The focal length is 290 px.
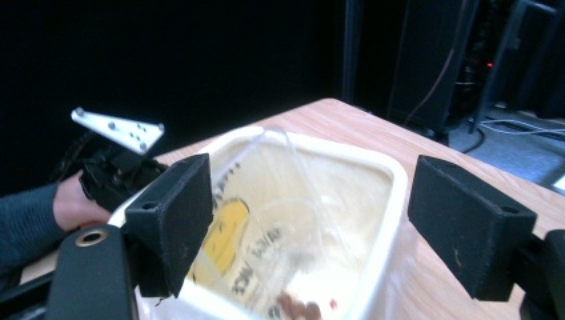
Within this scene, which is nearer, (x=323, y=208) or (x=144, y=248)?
(x=144, y=248)

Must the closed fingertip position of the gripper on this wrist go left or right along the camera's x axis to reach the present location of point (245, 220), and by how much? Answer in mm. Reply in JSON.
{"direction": "left", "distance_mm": 46}

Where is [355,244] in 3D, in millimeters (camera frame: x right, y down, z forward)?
(71, 83, 283)

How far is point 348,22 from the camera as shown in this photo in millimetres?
1403

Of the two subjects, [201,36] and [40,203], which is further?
[201,36]

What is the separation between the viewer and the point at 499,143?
1.637 meters

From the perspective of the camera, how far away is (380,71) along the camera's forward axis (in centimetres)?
150.9

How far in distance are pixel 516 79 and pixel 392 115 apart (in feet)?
2.874

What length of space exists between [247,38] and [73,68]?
24.38 inches

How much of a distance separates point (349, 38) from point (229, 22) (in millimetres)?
651

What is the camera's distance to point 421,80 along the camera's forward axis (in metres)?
1.410

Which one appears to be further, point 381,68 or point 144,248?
point 381,68

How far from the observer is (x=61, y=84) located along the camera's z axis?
2.787 ft

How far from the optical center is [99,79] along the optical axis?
90.5 cm

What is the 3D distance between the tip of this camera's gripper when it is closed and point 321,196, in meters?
0.163

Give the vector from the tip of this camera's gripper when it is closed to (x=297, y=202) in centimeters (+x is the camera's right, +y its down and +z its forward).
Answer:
(0.7, 3.5, 17.5)

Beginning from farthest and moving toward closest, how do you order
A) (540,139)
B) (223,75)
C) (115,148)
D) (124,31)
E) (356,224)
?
(540,139) > (223,75) > (124,31) > (115,148) > (356,224)

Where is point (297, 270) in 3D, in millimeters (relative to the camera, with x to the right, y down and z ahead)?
(16, 114, 298)

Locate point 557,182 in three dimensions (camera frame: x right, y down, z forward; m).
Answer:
(1.229, 0.100, 1.284)

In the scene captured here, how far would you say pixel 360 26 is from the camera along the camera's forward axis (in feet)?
4.743

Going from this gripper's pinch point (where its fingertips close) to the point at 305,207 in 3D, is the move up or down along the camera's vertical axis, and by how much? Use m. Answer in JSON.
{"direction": "down", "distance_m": 0.041}

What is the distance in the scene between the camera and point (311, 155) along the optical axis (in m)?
0.252

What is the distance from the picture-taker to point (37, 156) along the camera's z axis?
34.99 inches

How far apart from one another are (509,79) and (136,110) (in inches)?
82.86

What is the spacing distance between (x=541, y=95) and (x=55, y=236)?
7.582 feet

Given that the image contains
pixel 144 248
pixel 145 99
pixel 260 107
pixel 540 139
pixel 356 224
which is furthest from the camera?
pixel 540 139

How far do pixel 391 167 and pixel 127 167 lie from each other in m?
0.266
